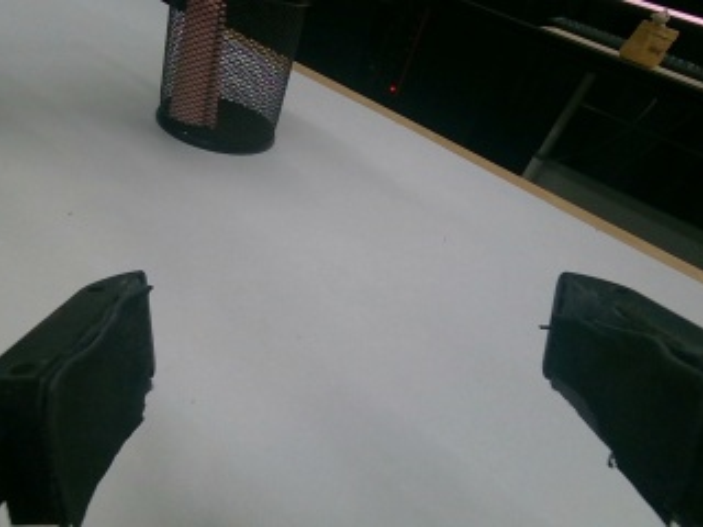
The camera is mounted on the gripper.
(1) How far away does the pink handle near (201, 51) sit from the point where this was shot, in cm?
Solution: About 27.0 cm.
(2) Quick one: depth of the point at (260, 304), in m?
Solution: I'd estimate 0.204 m.
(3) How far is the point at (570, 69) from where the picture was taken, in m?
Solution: Looks like 1.500 m.
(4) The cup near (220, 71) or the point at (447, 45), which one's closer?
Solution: The nearer one is the cup near (220, 71).
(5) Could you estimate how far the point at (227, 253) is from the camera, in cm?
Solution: Maybe 22.4 cm.
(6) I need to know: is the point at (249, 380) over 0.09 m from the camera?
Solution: yes
